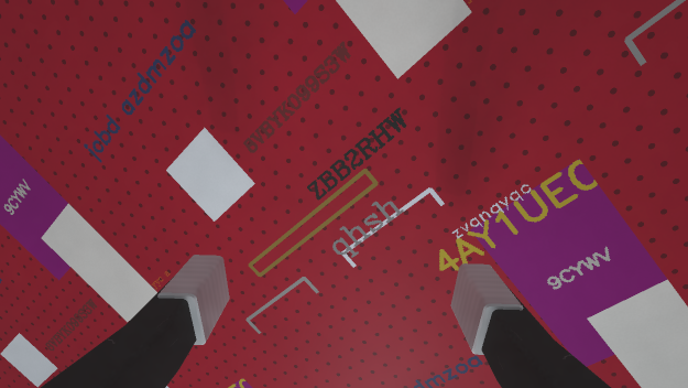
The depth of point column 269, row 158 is 125 mm.
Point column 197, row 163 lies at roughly 131 mm from the camera.
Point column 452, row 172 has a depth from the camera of 115 mm.
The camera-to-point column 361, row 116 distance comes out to 114 mm.
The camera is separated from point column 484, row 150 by 111 mm.
